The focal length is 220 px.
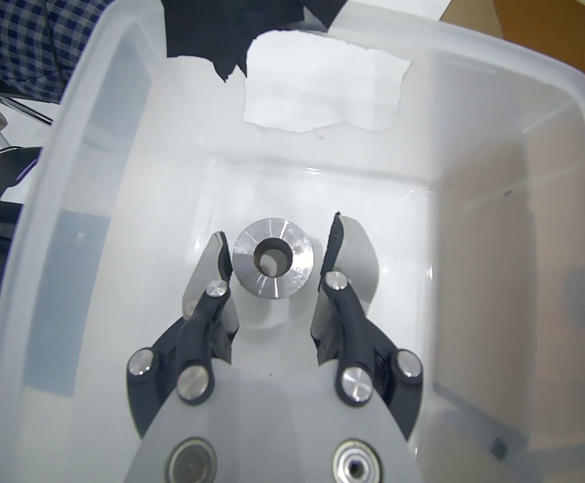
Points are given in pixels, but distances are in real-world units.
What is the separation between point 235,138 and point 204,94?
0.037 metres

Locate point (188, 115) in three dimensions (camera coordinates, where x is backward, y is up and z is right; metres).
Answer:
(-0.126, 0.068, -0.056)

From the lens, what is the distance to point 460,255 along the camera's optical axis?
134 mm

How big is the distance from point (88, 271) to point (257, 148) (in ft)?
0.387

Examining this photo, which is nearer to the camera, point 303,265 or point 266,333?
point 303,265

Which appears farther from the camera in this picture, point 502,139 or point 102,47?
point 502,139

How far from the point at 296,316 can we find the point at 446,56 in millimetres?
152

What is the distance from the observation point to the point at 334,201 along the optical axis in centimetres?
16.1

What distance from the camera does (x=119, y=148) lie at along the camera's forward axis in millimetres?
80

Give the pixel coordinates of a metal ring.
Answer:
[273,264]

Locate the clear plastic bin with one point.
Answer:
(461,55)

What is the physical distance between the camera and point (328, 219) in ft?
0.521

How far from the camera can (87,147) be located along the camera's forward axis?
65 millimetres

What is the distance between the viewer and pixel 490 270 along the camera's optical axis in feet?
0.364

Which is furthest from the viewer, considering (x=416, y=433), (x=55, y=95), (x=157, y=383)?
(x=55, y=95)

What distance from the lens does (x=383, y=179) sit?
16.4 cm

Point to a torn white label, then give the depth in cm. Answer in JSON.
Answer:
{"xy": [319, 82], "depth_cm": 9.5}

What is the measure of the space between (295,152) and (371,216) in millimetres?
72

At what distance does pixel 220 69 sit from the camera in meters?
0.093

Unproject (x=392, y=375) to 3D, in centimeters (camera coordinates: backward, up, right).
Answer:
(-6.4, -4.4, 3.3)
